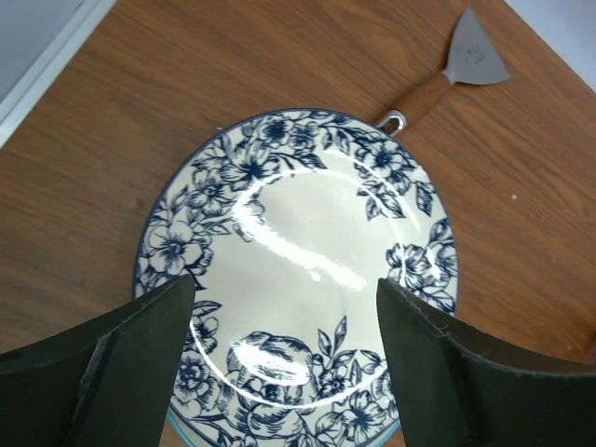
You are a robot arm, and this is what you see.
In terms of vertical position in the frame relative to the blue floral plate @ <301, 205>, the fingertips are further down.
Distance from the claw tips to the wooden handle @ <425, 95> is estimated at 24.7 centimeters.
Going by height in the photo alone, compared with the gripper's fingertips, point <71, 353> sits lower.
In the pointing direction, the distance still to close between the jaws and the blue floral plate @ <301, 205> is 8.7 centimeters.
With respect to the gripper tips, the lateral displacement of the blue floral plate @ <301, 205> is 0.7 centimeters to the right.
